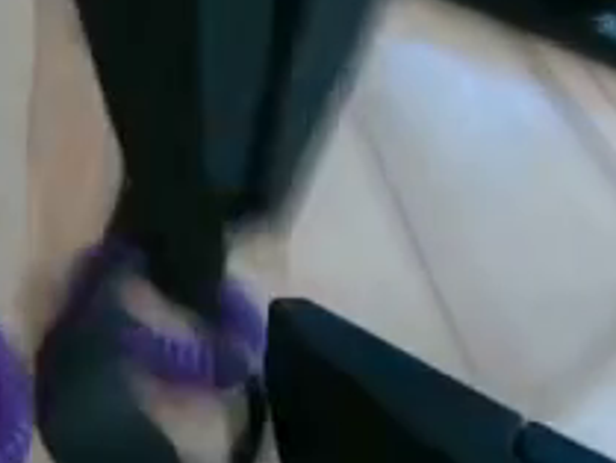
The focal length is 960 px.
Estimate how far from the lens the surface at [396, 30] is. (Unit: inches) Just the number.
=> 19.4
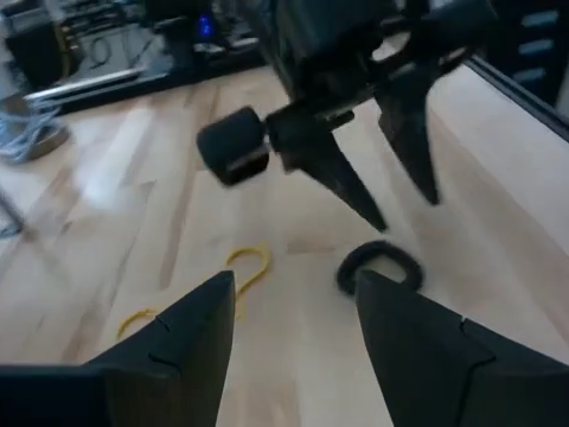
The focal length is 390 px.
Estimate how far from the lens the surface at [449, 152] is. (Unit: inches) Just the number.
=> 13.2
